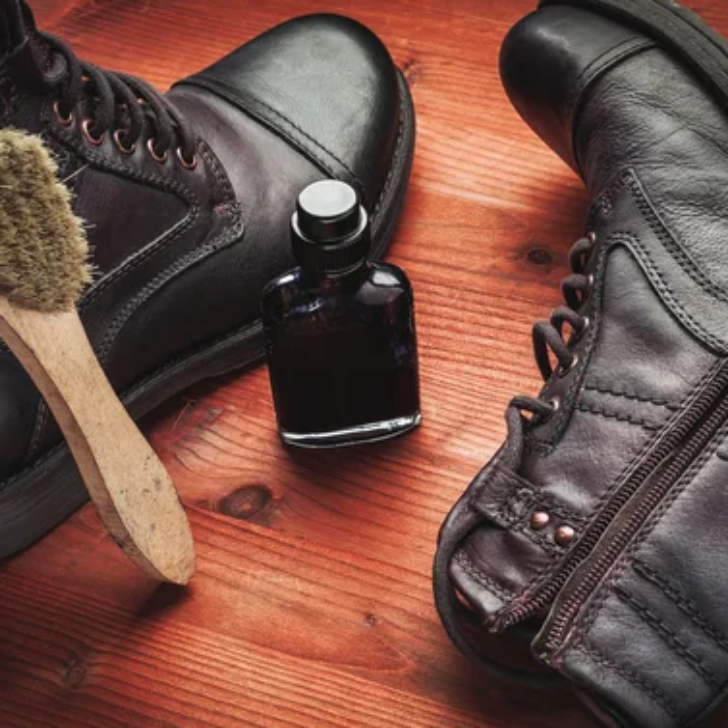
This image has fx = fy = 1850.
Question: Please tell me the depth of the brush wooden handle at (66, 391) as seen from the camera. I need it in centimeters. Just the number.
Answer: 62.4

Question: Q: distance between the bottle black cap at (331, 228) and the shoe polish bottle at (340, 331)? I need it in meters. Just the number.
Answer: 0.050

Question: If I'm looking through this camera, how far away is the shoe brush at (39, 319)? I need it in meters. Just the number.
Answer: 0.618

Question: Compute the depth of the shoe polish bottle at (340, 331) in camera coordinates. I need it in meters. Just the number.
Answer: 0.676

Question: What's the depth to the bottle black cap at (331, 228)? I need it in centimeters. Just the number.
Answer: 64.1

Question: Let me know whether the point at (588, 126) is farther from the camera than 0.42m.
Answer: Yep

